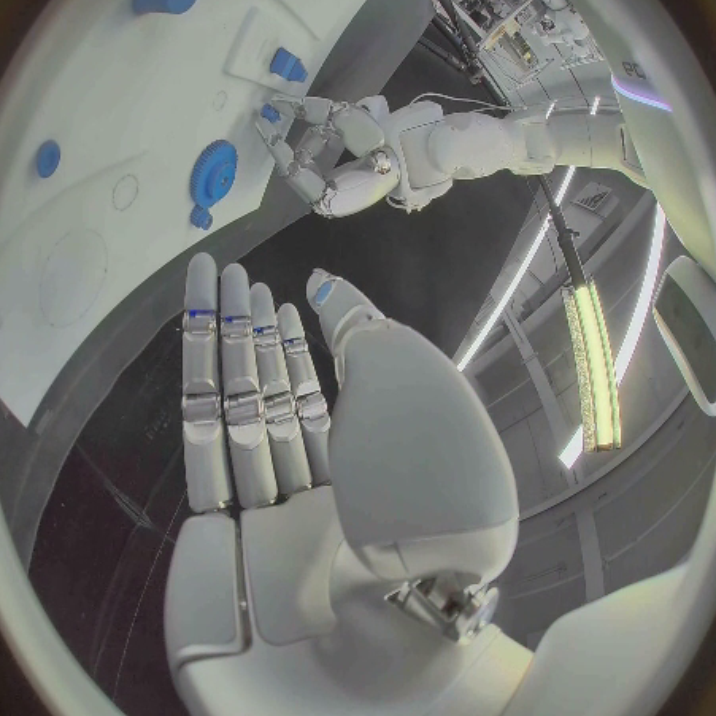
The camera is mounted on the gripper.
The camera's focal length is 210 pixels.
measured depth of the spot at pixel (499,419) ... 2137 millimeters
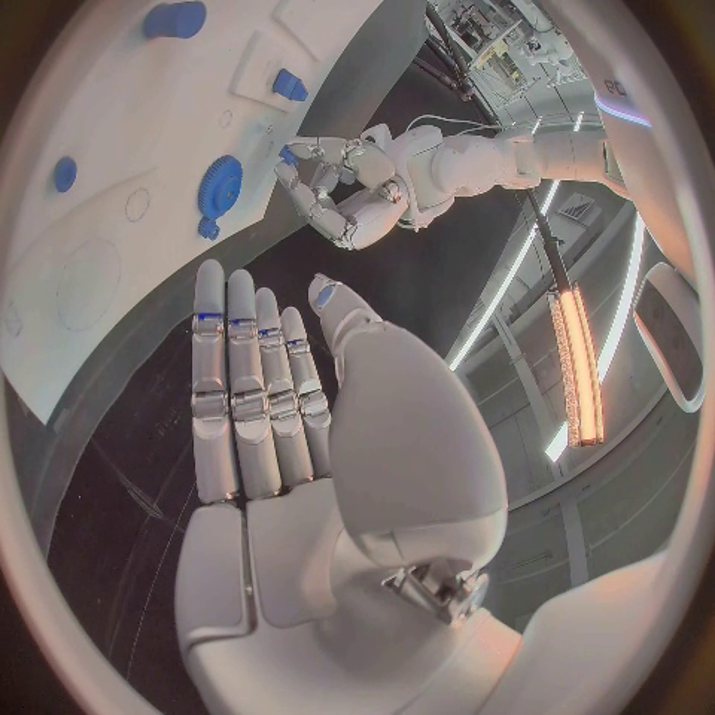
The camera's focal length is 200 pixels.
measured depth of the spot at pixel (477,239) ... 902 millimeters
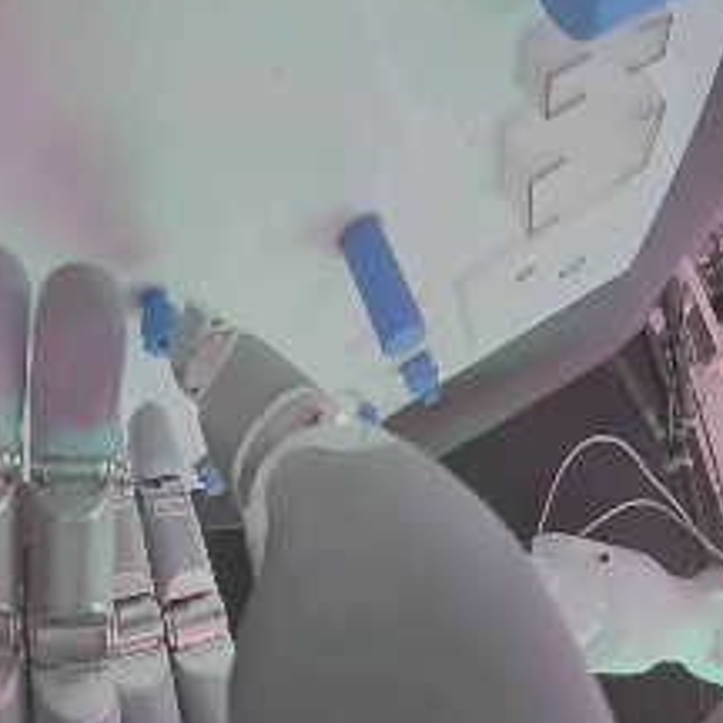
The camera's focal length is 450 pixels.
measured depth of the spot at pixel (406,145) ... 162 millimeters
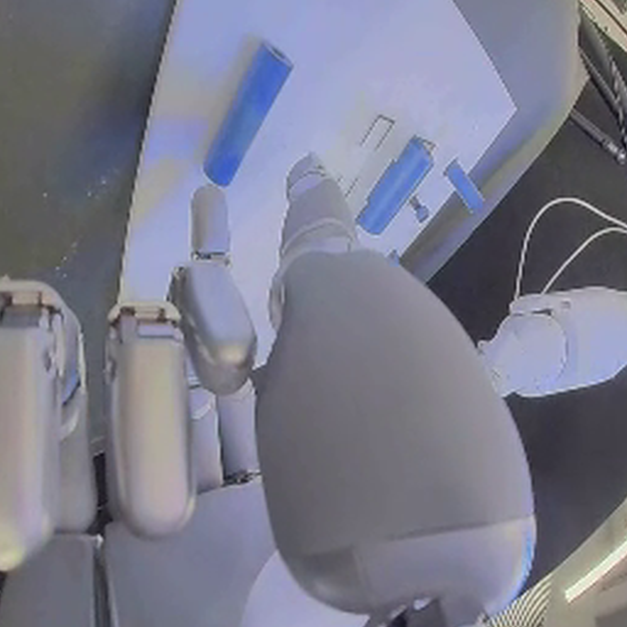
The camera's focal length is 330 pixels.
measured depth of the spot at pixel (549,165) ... 623 millimeters
